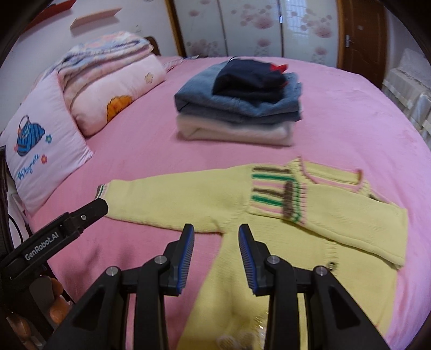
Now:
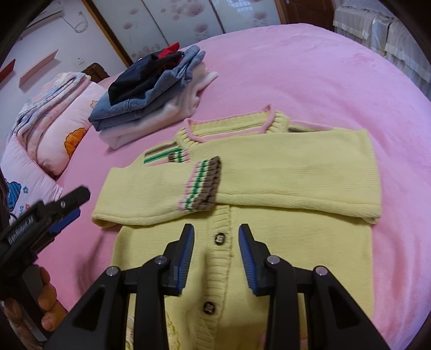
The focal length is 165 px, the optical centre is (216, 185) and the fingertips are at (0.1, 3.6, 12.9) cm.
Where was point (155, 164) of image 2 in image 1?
[267, 184]
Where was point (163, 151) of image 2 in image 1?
[276, 174]
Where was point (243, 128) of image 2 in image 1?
[341, 181]
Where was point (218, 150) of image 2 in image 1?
[330, 195]
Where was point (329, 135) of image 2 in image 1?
[388, 207]
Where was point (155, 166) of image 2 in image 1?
[268, 186]
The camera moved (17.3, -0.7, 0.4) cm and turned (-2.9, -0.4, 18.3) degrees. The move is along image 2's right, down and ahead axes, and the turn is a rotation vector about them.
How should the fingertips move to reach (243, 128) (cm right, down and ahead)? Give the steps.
In image 1: (341, 181)
Lens distortion: too large to triangulate
Depth by eye: about 22.9 cm
Right of the camera: about 4.1 cm
Down from the camera: about -8.3 cm
From the fingertips = (right, down, depth) - fingertips = (4.1, -8.3, 22.9) - (0.1, 3.6, 12.9) = (4.0, -11.9, 10.0) cm
Between the fingers? no
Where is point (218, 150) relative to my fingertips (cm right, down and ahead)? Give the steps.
In image 1: (330, 195)
Lens distortion: too large to triangulate
Depth by eye: about 20.8 cm
Right of the camera = (x - centre x) * depth / focal length = (218 - 216) * 20.8 / 165 = 0.3 cm
Down from the camera = (y - centre y) * depth / focal length = (150 - 185) * 20.8 / 165 = -4.4 cm
From the fingertips = (right, down, depth) - fingertips = (0.3, -4.4, 20.8) - (0.1, 3.6, 12.9) = (0.2, -8.0, 7.9) cm
Between the fingers? no
